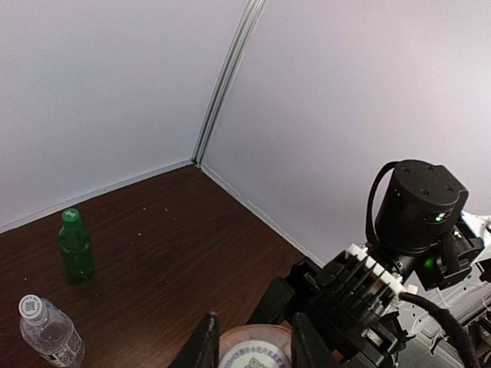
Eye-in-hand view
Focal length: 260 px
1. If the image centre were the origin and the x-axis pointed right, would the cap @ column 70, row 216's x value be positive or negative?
Negative.
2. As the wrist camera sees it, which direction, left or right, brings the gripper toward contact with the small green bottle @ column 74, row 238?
Left.
